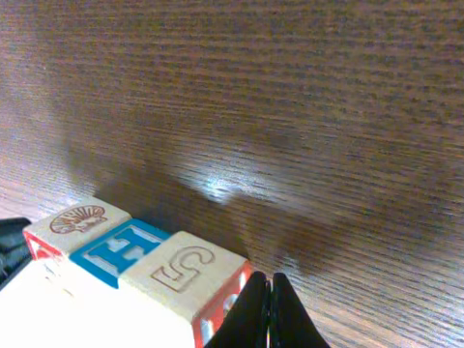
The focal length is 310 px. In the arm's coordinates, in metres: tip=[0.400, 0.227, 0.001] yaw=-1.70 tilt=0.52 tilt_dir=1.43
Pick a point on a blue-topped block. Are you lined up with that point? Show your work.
Blue-topped block: at (111, 252)
Spot straight below the gripper: (280, 270)
Offset right in the picture ≈ -0.058 m
Offset up in the picture ≈ -0.003 m
Picture right, in the arm's axes = (cos(yaw), sin(yaw)) = (cos(-1.70), sin(-1.70)) = (-0.129, -0.992)
Picture up, in the arm's axes = (-sin(yaw), cos(yaw)) = (0.992, -0.129)
Move = offset right × picture right + offset up × picture up = -0.058 × (-0.129, -0.992) + (-0.003) × (0.992, -0.129) = (0.005, 0.058) m
Goal = tip + move = (0.400, 0.227) + (0.005, 0.058) = (0.405, 0.285) m
Distance to move = √(0.005² + 0.058²) = 0.058 m
Lined up (within 0.02 m)? 0.058 ≥ 0.02, so no
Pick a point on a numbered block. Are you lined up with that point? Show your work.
Numbered block: at (183, 284)
Spot straight below the gripper: (280, 270)
Offset right in the picture ≈ -0.021 m
Offset up in the picture ≈ 0.001 m
Picture right, in the arm's axes = (cos(yaw), sin(yaw)) = (cos(-1.70), sin(-1.70)) = (-0.129, -0.992)
Picture up, in the arm's axes = (-sin(yaw), cos(yaw)) = (0.992, -0.129)
Move = offset right × picture right + offset up × picture up = -0.021 × (-0.129, -0.992) + 0.001 × (0.992, -0.129) = (0.004, 0.021) m
Goal = tip + move = (0.400, 0.227) + (0.004, 0.021) = (0.404, 0.248) m
Distance to move = √(0.004² + 0.021²) = 0.021 m
Lined up (within 0.02 m)? 0.021 ≥ 0.02, so no
